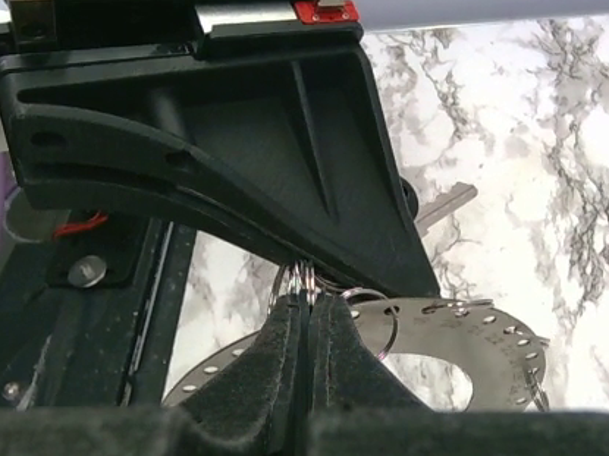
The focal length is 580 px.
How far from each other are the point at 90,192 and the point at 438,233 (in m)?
0.320

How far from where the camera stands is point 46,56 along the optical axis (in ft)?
0.471

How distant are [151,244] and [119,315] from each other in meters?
0.067

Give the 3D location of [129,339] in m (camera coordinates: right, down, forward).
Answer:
(-0.127, 0.081, 0.426)

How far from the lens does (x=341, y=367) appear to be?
93 mm

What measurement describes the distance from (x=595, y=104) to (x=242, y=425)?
0.541 metres

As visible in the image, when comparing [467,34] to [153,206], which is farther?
[467,34]

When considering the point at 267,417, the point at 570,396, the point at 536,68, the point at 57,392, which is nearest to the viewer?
the point at 267,417

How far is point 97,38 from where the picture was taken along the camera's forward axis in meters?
0.155

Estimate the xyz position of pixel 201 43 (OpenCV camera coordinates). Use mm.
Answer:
(-27, -49, 156)

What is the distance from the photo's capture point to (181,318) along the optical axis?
430 mm

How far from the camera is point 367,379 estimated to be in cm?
8.7

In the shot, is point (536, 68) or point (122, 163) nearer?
point (122, 163)

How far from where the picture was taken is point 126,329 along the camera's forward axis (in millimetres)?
432

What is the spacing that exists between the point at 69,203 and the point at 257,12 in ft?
0.258

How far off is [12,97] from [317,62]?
0.267ft

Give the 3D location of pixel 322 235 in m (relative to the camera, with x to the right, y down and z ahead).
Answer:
(0.005, 0.002, 0.162)

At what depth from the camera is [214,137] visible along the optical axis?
0.165 m

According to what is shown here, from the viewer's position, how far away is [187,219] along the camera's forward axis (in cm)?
18.0

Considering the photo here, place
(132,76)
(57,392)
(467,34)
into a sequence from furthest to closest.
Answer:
1. (467,34)
2. (57,392)
3. (132,76)

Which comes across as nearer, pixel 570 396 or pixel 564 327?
pixel 570 396

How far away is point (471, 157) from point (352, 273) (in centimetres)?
36.2

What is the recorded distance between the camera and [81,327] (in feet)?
1.435
